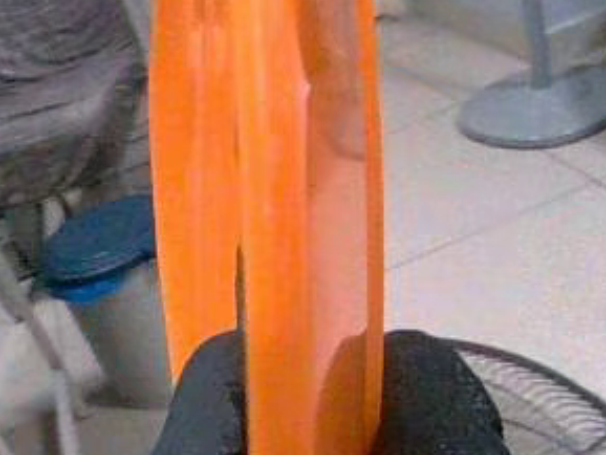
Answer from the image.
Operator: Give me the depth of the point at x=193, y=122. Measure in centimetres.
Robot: Approximately 17.1 centimetres.
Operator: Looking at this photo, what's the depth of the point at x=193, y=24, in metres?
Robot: It's roughly 0.164 metres from the lens.
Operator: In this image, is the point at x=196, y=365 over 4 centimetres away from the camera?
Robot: yes
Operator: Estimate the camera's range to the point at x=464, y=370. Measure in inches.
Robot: It's roughly 3.2 inches from the lens.
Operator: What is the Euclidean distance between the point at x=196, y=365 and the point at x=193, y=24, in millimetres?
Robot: They're about 99 millimetres apart.
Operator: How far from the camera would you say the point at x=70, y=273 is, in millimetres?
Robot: The depth is 1273 millimetres.
